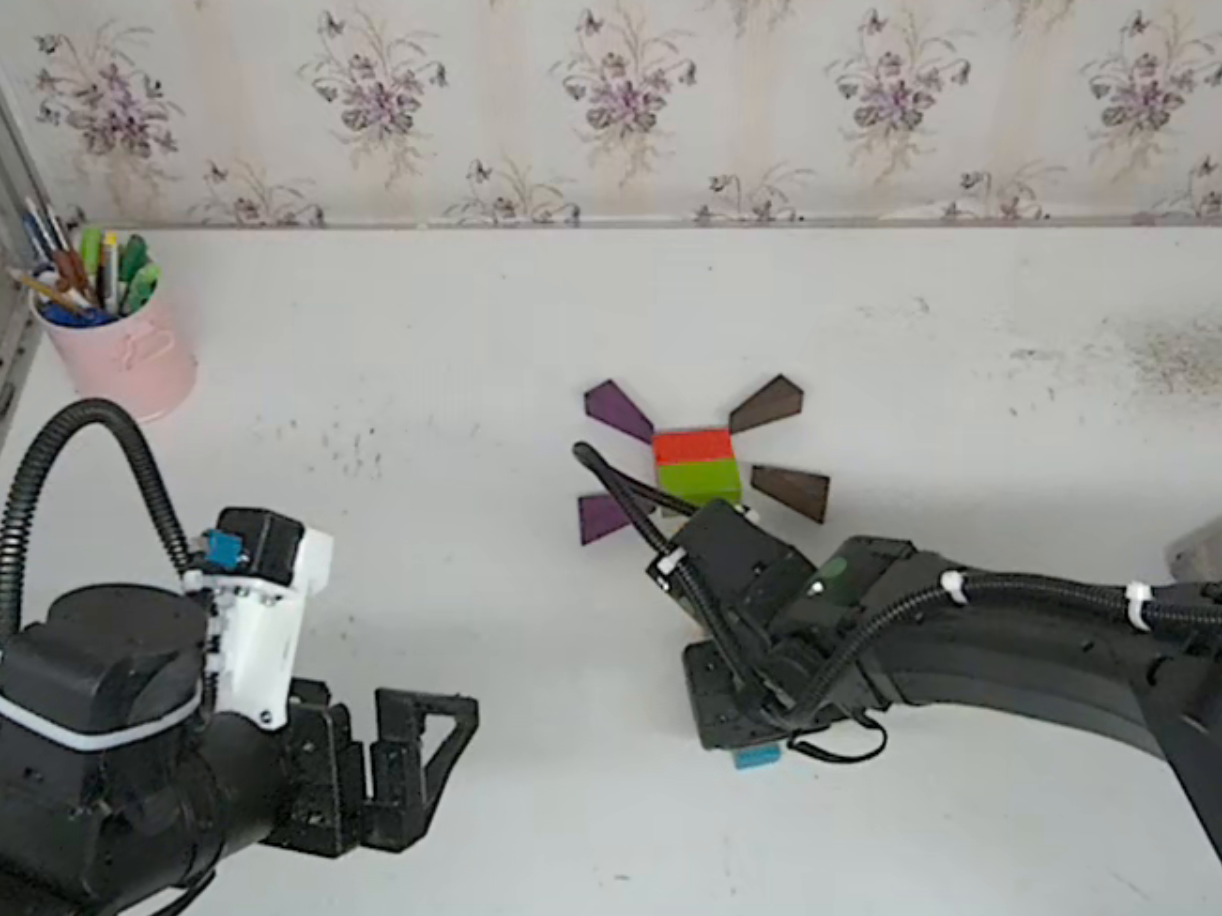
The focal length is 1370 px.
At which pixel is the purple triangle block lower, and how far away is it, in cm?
(611, 402), 107.7 cm
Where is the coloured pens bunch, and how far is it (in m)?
(81, 276), 1.043 m
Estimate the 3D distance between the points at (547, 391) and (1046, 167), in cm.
49.9
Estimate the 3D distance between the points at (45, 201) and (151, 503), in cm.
74.4
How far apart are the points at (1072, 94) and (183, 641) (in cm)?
91.9
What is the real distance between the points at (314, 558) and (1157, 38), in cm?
85.2
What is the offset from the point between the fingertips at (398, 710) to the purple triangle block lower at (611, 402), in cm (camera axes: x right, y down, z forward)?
9.1, -14.2, 39.2
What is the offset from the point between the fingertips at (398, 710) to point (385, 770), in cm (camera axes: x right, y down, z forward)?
1.3, 0.1, -9.8
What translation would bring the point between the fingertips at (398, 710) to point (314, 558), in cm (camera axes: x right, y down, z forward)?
-2.5, -8.6, -6.8
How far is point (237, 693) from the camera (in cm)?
59.0
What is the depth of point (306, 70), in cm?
114.2
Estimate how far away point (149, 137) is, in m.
1.185
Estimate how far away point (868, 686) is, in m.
0.662
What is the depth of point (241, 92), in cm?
116.6
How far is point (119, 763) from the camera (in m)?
0.492
